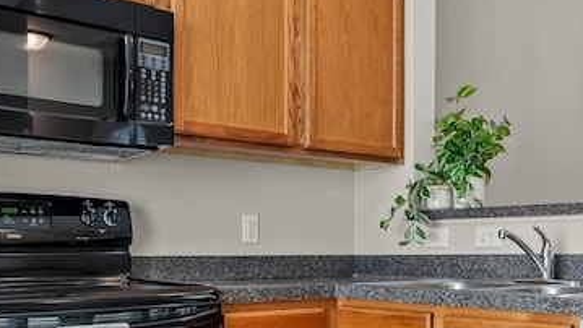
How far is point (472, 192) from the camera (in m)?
2.848
